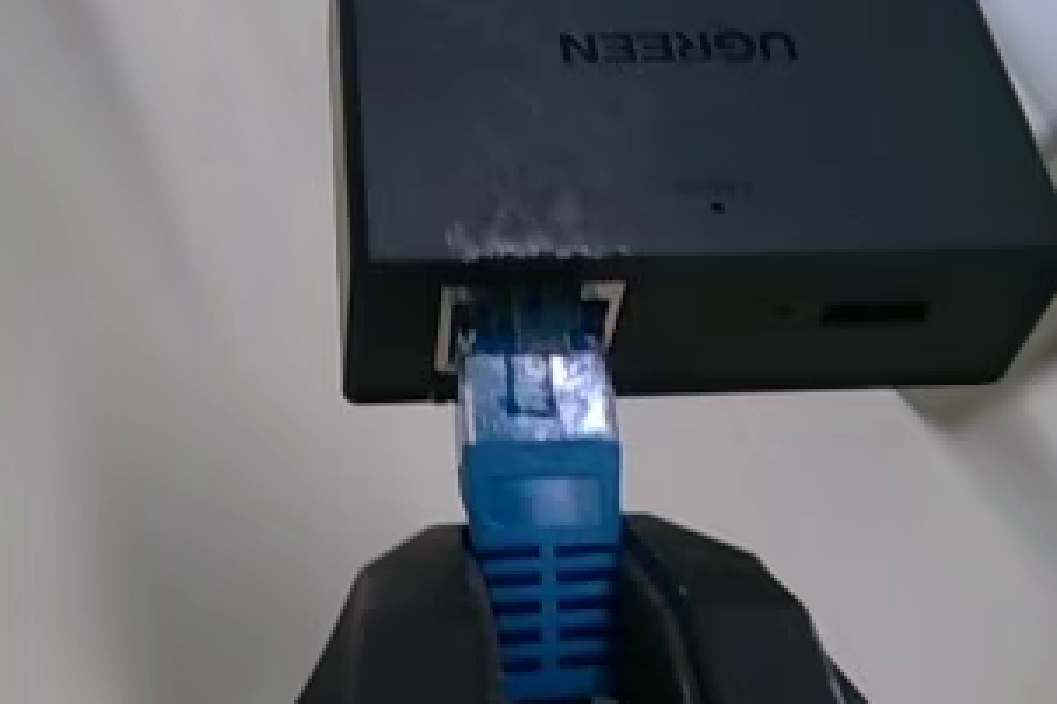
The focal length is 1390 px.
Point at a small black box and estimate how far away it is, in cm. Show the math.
Position in the image: (726, 106)
Edges: (340, 144), (1025, 123)
Apparent size = √((1025 − 340)² + (144 − 123)²) = 685 px
Physical size ≈ 5.4 cm
Distance = focal length × physical size / apparent size = 1390 × 5.4 / 685 = 11.0 cm
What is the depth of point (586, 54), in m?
0.11
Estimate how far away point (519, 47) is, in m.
0.11
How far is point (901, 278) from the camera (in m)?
0.10
